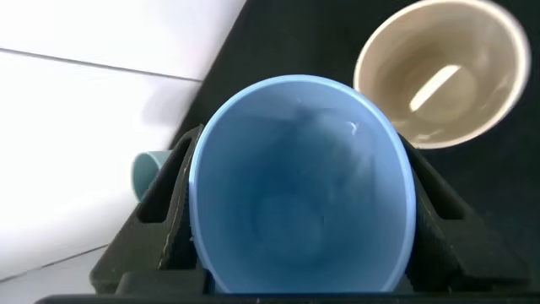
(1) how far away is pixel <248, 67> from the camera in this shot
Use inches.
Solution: 13.1
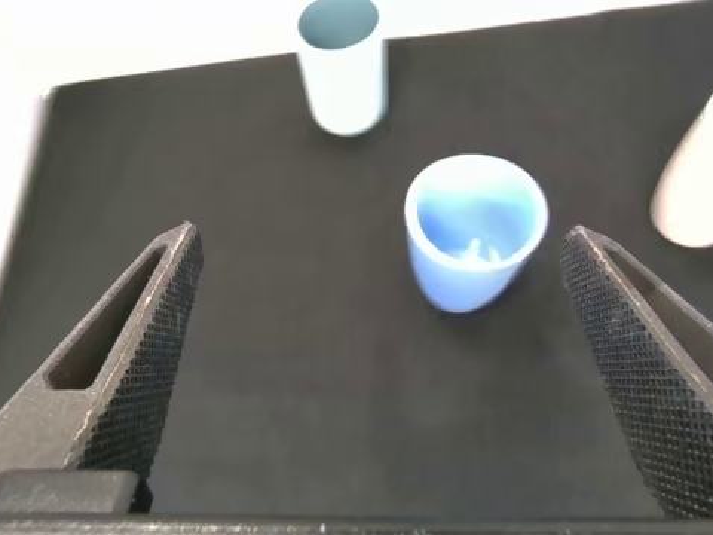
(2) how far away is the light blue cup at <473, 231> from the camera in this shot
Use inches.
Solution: 13.7
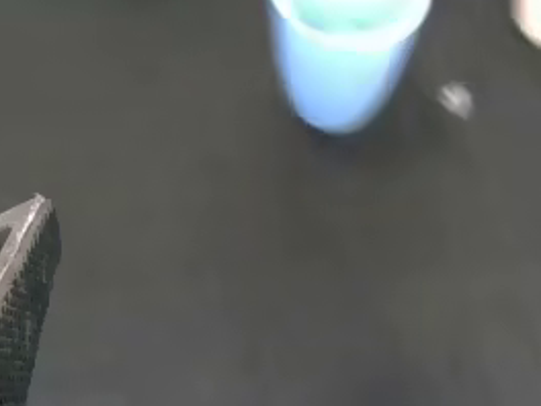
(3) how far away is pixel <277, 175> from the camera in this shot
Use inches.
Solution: 16.2
